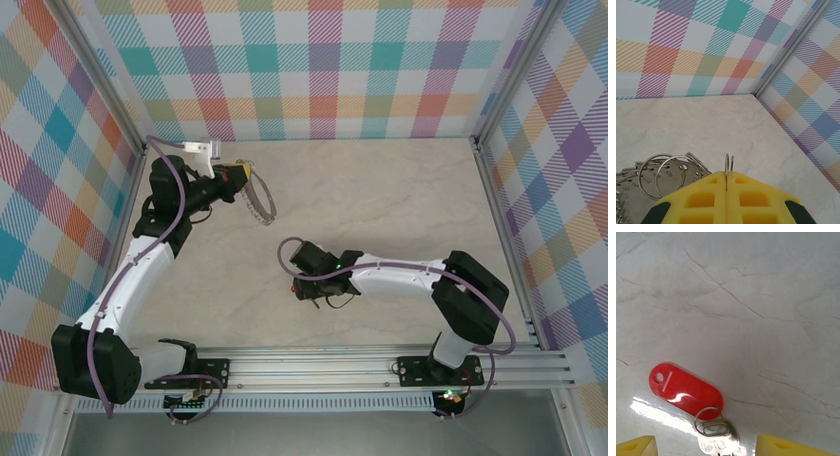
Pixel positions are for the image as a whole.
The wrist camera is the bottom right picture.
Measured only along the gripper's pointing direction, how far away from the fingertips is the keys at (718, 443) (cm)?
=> ~2.7cm
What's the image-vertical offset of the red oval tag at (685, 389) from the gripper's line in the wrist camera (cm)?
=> 0.3cm up
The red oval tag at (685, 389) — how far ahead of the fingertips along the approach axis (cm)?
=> ~4.1cm
